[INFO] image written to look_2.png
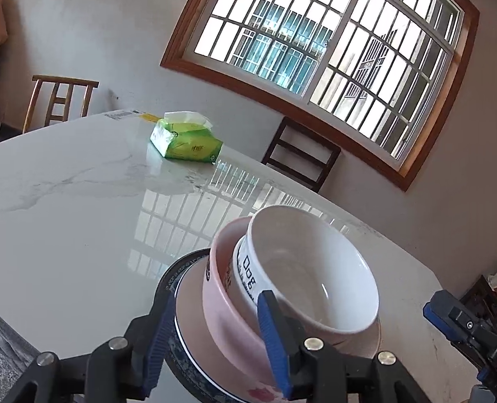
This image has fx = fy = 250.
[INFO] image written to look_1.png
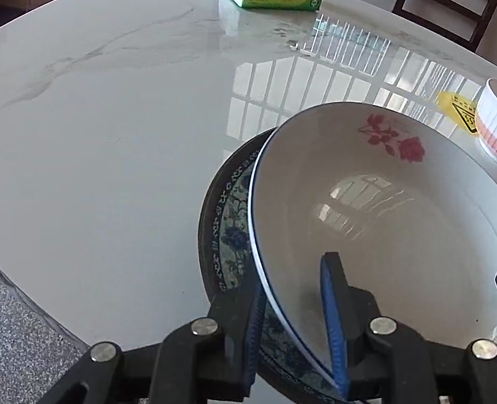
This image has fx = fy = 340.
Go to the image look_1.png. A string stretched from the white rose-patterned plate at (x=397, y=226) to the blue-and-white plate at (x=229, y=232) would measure 91 mm.
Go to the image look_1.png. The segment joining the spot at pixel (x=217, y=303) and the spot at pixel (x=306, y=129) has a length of 101 mm.
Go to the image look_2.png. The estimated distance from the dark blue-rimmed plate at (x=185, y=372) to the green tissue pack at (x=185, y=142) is 440 mm.
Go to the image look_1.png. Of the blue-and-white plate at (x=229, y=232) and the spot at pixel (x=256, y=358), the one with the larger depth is the blue-and-white plate at (x=229, y=232).
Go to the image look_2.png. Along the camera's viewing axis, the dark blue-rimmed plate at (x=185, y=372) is 137 mm out.
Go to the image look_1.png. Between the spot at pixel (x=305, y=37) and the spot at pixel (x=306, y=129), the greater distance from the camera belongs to the spot at pixel (x=305, y=37).
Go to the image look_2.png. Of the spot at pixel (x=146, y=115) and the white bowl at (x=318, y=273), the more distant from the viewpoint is the spot at pixel (x=146, y=115).
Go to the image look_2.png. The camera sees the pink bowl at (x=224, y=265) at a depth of 159 mm.
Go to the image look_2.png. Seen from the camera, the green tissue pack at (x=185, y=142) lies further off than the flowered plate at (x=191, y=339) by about 344 mm.
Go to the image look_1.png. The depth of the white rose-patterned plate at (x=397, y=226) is 171 mm.
